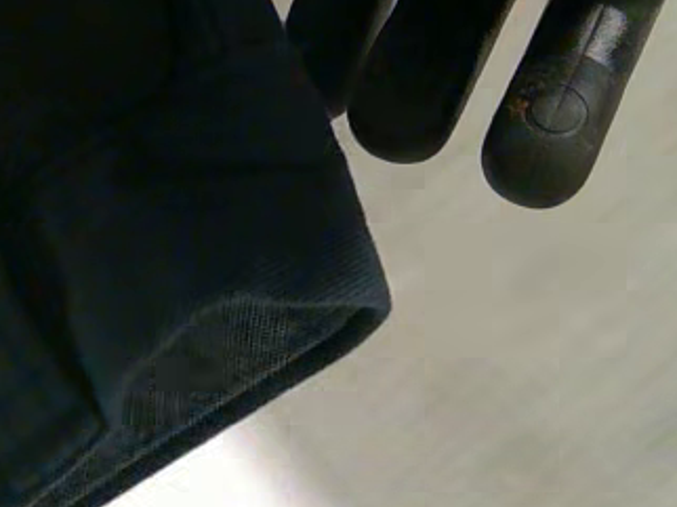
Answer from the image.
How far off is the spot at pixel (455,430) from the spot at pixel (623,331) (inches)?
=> 5.4 inches
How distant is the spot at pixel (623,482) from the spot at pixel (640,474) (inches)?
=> 0.5 inches
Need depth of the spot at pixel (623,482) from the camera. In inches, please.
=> 23.3 inches
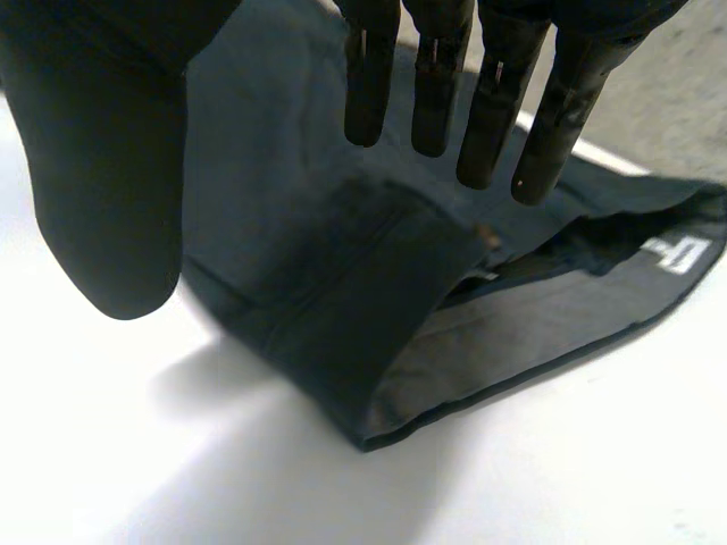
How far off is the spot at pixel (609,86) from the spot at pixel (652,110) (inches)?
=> 2.5 inches
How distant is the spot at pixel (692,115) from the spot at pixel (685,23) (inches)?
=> 4.2 inches
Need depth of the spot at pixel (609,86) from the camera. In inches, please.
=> 23.5 inches
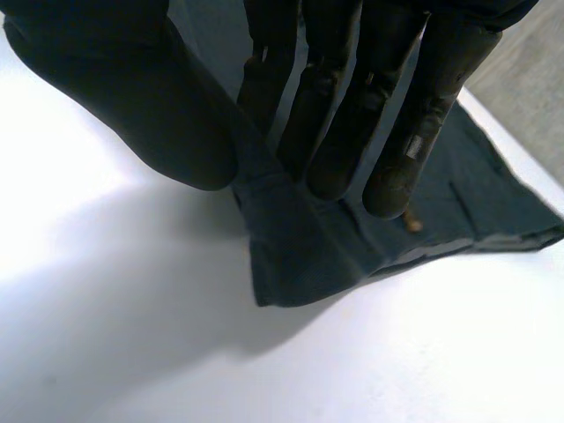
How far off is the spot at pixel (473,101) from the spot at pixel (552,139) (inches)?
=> 5.5 inches
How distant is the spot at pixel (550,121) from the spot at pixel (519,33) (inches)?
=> 6.2 inches
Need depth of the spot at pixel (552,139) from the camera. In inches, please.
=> 22.7 inches
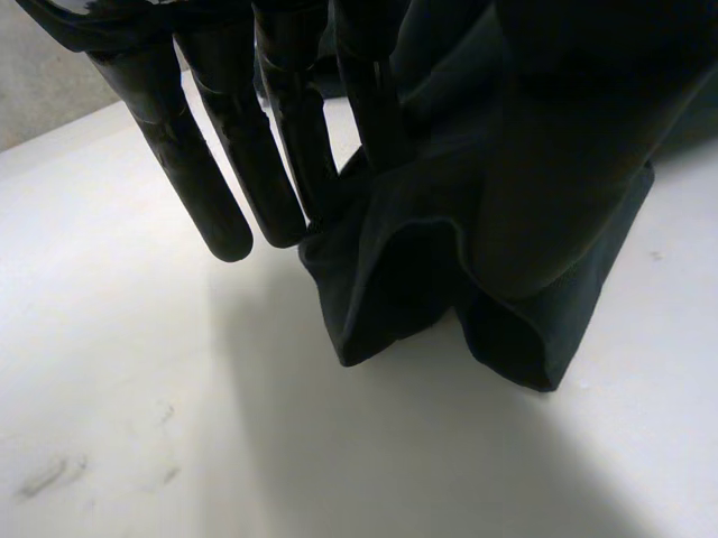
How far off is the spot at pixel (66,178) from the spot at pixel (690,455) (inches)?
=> 18.8 inches
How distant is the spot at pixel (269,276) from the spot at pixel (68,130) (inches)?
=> 19.9 inches
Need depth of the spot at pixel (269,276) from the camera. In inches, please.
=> 8.0 inches
